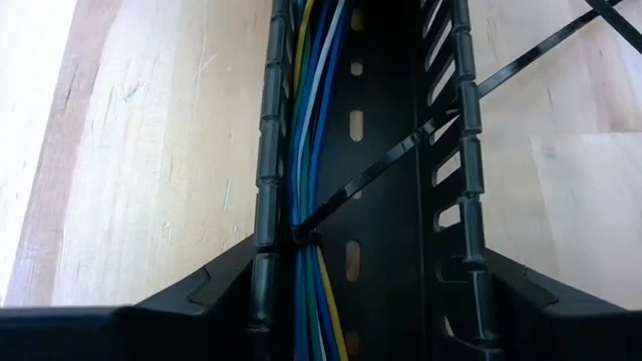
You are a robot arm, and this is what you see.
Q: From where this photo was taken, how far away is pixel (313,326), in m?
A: I'd estimate 0.086 m.
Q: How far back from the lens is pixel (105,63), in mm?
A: Maybe 130 mm.
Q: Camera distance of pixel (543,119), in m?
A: That's 0.122 m.
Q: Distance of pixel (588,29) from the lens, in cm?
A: About 13.2 cm.
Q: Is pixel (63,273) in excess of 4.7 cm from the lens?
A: yes
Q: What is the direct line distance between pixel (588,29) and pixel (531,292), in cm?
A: Roughly 12.9 cm.
